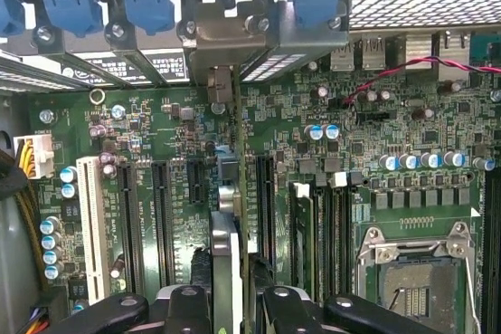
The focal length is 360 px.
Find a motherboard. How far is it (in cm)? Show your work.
Pixel: (361, 195)
Endpoints: (55, 170), (484, 208)
Size in pixels = sqrt((484 - 55)^2 + (208 - 170)^2) = 431 px
True size ≈ 26.6 cm
Depth = focal length * true size / size in pixels = 360 * 26.6 / 431 = 22.2 cm
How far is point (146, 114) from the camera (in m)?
0.21
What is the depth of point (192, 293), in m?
0.11
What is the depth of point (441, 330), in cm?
22.7
